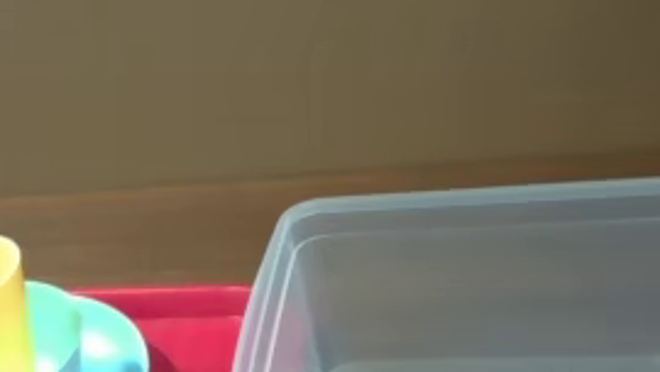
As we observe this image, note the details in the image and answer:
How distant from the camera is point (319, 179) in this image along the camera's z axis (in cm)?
62.7

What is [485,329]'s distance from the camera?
37.4 cm

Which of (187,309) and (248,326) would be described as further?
(187,309)

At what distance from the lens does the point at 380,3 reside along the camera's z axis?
1.878 feet

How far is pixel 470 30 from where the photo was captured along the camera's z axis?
580 mm

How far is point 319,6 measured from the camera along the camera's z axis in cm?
57.4

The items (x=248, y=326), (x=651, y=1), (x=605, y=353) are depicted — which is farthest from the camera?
(x=651, y=1)

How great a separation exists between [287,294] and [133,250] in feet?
0.91

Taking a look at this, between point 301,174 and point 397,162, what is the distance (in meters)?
0.07

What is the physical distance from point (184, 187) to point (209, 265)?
13.0 centimetres

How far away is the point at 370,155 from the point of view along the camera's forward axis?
2.045 feet

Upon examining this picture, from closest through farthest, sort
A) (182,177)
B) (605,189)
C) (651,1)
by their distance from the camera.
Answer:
(605,189)
(651,1)
(182,177)

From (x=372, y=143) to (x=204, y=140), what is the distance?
0.13 m

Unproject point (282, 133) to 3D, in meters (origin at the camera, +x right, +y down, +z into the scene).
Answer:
(-0.039, -0.040, 0.617)

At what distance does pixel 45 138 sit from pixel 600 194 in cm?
44.7

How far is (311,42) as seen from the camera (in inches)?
23.06

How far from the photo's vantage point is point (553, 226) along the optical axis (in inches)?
13.62

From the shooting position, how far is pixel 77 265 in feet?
1.76

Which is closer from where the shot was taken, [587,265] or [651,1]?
[587,265]

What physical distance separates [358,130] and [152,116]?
0.16m

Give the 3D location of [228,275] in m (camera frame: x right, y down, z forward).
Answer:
(-0.066, 0.057, 0.505)

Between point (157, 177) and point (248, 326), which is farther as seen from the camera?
point (157, 177)

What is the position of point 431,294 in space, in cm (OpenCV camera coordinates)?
(4.4, 4.9, 36.7)
